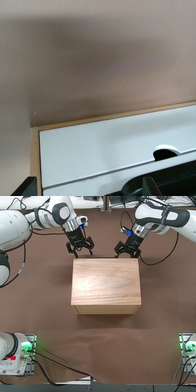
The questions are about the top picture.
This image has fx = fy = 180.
What distance lies between the handle located at (183, 178) and the tips of the gripper? No need to be exact.

approx. 94 mm

